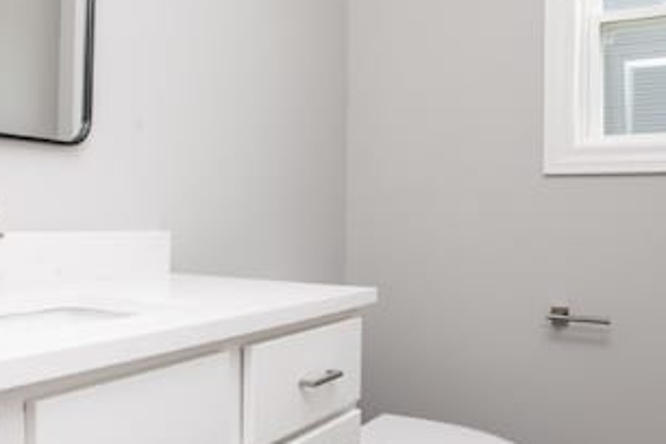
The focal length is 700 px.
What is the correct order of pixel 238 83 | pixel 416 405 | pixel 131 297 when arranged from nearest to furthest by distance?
pixel 131 297 → pixel 238 83 → pixel 416 405

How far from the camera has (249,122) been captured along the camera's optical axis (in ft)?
6.33

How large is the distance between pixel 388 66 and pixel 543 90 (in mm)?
521

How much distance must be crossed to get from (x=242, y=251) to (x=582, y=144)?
1.06 metres

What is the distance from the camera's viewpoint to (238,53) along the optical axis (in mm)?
1887

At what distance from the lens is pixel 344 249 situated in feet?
8.09

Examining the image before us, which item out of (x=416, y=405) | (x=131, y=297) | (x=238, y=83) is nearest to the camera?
(x=131, y=297)

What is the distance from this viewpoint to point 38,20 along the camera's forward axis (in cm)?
133

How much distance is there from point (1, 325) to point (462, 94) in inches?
65.8

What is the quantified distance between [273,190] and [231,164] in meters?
0.21

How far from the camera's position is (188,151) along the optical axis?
5.57ft

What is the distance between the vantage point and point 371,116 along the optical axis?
95.7 inches

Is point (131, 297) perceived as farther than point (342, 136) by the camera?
No

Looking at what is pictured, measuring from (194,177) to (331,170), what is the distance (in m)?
0.74

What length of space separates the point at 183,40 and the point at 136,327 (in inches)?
40.6

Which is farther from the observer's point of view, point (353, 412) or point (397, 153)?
point (397, 153)

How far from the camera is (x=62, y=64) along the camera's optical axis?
4.49ft

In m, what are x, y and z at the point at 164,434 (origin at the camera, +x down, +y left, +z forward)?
(0.28, 0.22, 0.89)

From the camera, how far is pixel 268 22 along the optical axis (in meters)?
2.02

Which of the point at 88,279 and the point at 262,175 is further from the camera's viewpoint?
the point at 262,175

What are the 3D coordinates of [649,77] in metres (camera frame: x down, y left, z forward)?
(-0.43, -0.93, 2.17)

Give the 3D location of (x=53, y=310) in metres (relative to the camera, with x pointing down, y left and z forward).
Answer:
(0.15, 0.47, 1.13)

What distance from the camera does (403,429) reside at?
6.24 ft
